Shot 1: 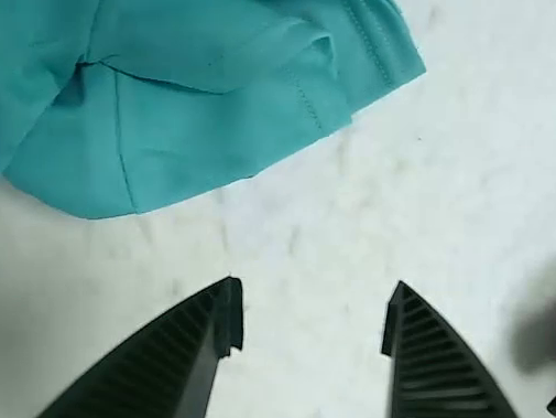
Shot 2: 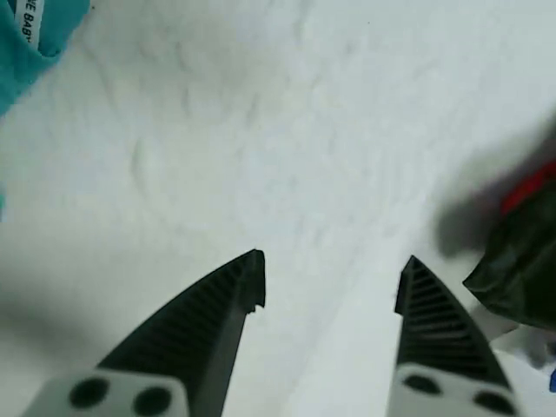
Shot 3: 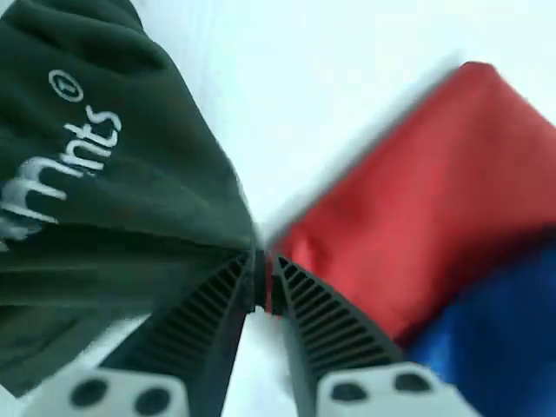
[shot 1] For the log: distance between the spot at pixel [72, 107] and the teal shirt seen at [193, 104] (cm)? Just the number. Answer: 4.6
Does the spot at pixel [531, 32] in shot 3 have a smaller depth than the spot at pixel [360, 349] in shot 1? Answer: yep
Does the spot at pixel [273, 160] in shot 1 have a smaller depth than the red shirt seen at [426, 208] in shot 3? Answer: nope
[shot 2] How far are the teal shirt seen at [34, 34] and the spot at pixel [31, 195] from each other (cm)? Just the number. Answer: 7.8
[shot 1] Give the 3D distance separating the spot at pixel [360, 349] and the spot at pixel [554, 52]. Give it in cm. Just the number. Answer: 16.2
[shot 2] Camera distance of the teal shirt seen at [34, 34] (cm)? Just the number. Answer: 18.0
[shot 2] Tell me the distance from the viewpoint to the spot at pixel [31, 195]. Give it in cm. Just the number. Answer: 20.2
